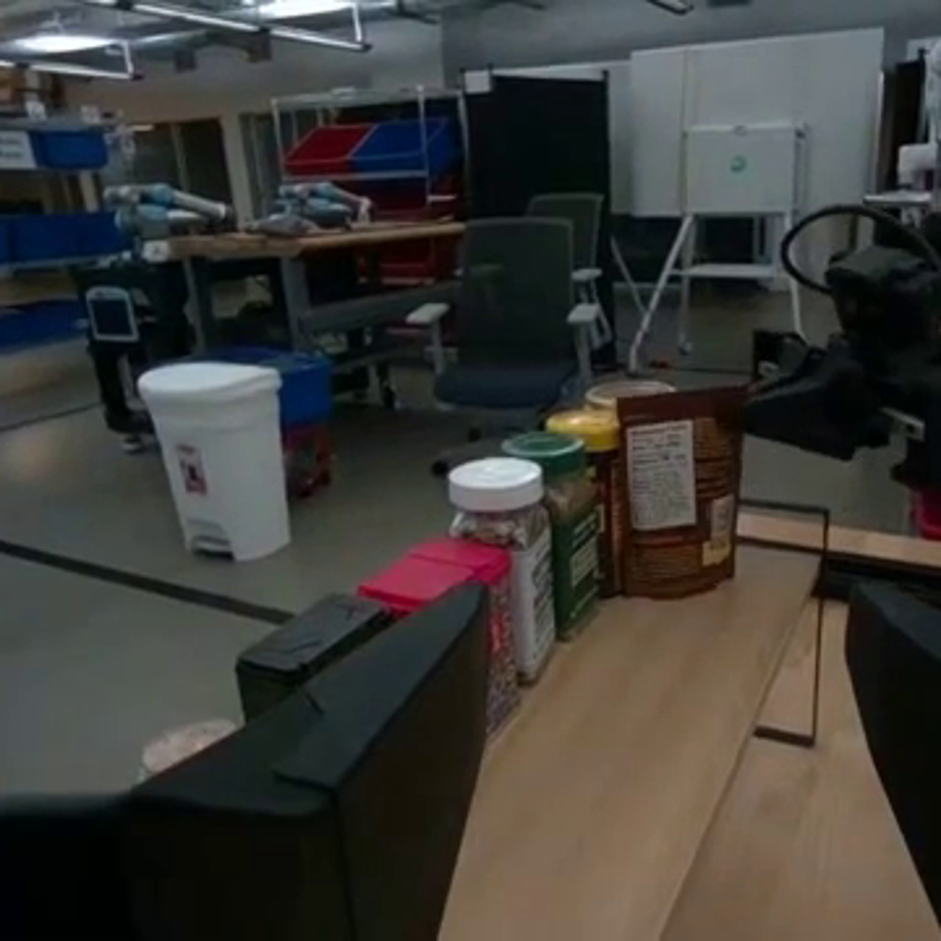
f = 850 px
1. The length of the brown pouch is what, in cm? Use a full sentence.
The physical length of the brown pouch comes to roughly 12.0 cm.
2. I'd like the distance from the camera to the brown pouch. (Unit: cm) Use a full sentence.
From the viewpoint of this photo, the brown pouch is 49.0 cm away.
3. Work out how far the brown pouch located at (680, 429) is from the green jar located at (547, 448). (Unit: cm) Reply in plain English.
Straight-line distance, the brown pouch located at (680, 429) to the green jar located at (547, 448): 9.0 cm.
